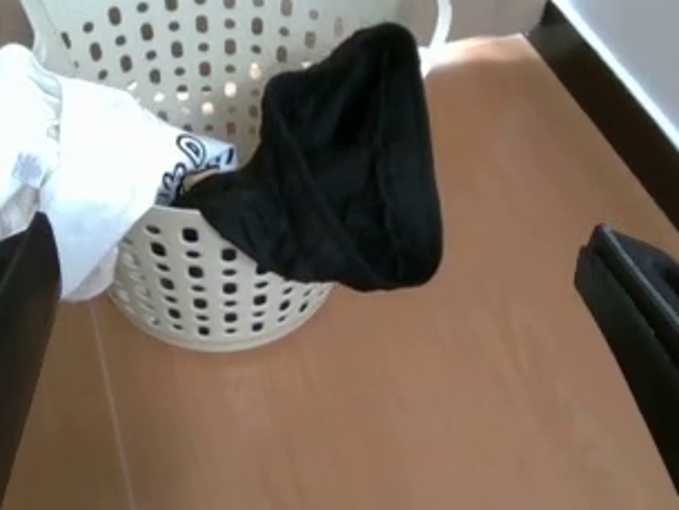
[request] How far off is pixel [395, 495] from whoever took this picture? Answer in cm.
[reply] Pixel [395, 495] sits 81.7 centimeters from the camera.
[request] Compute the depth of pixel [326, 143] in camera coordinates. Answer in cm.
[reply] In camera coordinates, pixel [326, 143] has a depth of 63.9 centimeters.
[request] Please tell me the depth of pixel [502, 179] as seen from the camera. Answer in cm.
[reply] Pixel [502, 179] is at a depth of 113.1 centimeters.
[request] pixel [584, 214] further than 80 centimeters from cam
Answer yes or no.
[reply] yes
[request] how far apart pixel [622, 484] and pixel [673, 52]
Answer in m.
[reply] The real-world distance between pixel [622, 484] and pixel [673, 52] is approximately 0.594 meters.
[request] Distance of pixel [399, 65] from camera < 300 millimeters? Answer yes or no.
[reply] no
